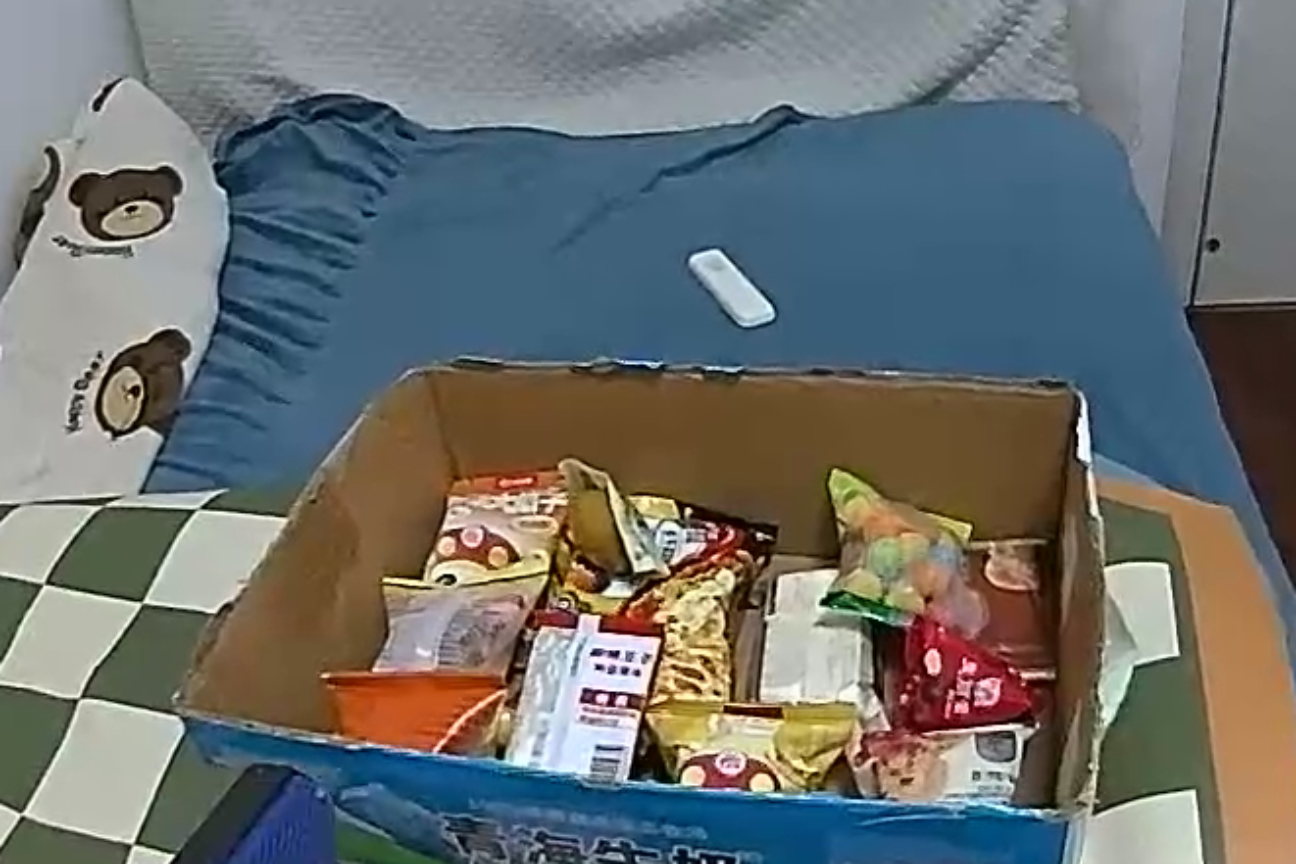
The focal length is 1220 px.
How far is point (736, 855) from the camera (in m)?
0.38
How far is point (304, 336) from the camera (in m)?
1.36
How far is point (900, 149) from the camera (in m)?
1.63
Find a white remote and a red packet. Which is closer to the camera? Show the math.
White remote: pixel (714, 271), depth ~ 144.2 cm
Red packet: pixel (953, 686), depth ~ 48.6 cm
Compare the depths: 48.6 < 144.2
Closer to the camera: red packet
